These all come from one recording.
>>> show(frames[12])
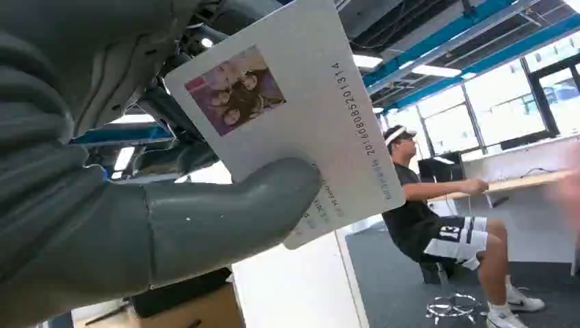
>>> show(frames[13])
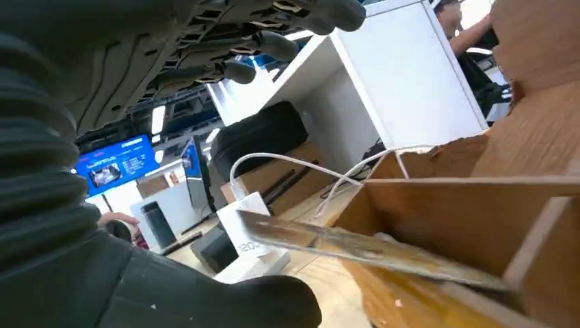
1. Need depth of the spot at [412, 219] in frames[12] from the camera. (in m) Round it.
1.9 metres.
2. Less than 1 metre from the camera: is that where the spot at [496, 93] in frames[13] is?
No.
